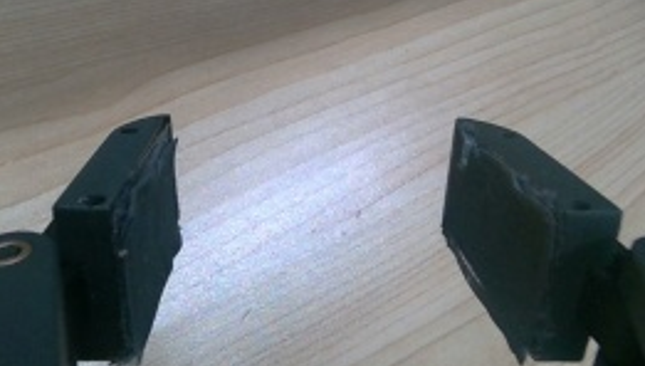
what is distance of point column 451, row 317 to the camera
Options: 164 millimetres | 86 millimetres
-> 164 millimetres
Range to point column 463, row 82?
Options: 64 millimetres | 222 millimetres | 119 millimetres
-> 222 millimetres
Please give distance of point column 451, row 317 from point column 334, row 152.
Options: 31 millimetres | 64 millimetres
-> 64 millimetres
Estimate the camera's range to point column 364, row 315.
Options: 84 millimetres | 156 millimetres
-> 156 millimetres
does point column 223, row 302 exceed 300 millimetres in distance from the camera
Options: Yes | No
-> No
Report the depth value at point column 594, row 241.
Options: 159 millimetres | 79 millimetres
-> 79 millimetres
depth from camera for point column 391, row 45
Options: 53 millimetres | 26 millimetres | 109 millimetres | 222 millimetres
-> 222 millimetres
